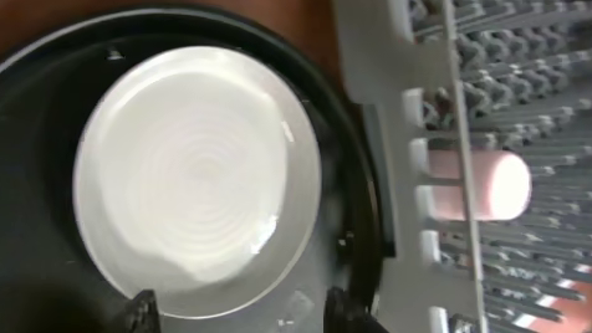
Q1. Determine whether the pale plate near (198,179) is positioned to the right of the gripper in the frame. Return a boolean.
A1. false

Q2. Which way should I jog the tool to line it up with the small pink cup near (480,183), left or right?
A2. Should be right.

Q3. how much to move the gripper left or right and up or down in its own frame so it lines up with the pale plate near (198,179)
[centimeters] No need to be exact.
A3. Move 3 cm left and 7 cm down.

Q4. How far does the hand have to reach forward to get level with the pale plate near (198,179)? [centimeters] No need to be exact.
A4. Approx. 19 cm.

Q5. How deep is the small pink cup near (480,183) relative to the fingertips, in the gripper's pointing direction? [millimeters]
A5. The small pink cup near (480,183): 218 mm.

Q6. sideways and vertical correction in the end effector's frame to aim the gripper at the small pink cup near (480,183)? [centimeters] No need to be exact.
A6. Move 19 cm right and 8 cm down.

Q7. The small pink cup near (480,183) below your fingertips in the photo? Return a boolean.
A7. False.

